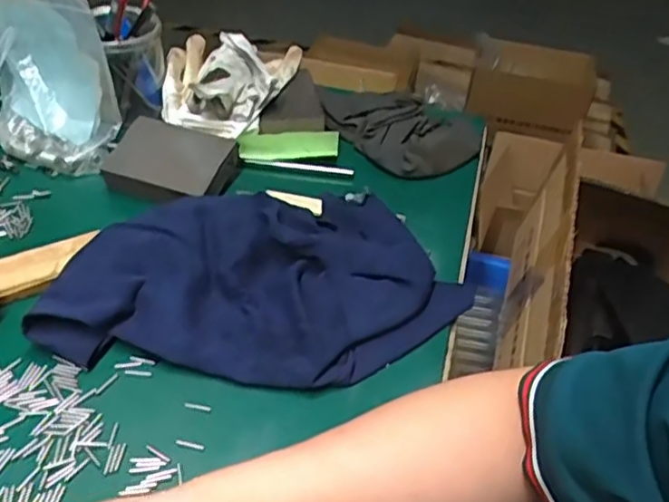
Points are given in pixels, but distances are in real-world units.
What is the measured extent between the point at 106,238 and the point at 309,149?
224 mm

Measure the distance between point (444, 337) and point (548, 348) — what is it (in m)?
0.163

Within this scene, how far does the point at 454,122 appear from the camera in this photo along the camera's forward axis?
0.673 m

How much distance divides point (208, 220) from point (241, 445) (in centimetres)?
17.8

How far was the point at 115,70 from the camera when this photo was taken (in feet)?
1.970

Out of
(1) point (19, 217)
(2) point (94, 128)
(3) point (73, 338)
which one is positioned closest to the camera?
(3) point (73, 338)

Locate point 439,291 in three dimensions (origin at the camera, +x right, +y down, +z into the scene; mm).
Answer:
(79, 31, 476)

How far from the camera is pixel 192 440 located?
38.0 centimetres

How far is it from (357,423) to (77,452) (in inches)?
6.69

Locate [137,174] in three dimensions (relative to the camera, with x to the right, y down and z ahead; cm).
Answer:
(-16.9, -6.6, 53.9)

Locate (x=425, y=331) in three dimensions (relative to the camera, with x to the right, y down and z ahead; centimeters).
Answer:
(6.5, 5.7, 44.7)

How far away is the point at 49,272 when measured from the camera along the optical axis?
0.459 meters

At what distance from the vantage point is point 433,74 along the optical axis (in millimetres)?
2449

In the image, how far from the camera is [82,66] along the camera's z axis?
0.566 meters

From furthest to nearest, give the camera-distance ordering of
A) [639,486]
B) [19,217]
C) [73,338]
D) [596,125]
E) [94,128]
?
1. [596,125]
2. [94,128]
3. [19,217]
4. [73,338]
5. [639,486]

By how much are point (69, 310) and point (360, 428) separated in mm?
209

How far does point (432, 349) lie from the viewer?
1.443 ft

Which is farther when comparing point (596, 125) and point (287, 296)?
point (596, 125)

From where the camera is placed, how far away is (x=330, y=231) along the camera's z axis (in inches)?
19.32

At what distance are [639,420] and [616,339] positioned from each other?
20.71 inches

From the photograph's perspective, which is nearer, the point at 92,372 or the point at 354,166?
the point at 92,372

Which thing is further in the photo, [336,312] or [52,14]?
[52,14]

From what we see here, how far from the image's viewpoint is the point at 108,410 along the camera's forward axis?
0.391 metres
